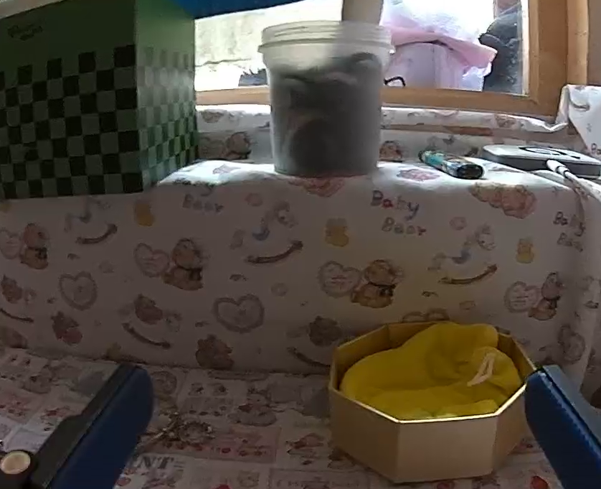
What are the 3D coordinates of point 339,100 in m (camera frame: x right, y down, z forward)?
(0.025, -0.094, 0.276)

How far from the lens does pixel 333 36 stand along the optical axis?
0.26 meters

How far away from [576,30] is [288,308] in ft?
1.28

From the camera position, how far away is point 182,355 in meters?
0.32

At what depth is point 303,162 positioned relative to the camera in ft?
0.96

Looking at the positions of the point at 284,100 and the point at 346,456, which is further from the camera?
the point at 284,100

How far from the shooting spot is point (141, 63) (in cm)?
24.2

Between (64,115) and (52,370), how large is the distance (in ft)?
0.64

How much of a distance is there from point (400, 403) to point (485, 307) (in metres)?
0.10

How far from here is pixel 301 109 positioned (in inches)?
11.04

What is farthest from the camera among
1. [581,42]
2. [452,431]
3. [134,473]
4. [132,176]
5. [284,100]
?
[581,42]

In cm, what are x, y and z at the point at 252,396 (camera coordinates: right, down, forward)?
(-3.4, 10.4, 28.9)

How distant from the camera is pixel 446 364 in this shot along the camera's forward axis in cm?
27.6

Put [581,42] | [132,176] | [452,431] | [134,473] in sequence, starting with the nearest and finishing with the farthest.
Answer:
[452,431] → [134,473] → [132,176] → [581,42]

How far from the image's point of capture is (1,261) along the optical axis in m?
0.31

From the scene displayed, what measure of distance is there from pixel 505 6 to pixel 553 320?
0.35m

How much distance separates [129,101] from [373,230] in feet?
0.57

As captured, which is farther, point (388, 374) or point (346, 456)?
point (388, 374)

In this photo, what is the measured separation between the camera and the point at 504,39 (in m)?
0.41

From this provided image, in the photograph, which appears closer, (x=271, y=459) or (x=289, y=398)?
(x=271, y=459)

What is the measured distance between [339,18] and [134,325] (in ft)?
0.91

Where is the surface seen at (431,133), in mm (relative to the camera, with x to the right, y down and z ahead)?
(114, -98, 364)

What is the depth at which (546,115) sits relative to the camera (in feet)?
1.29
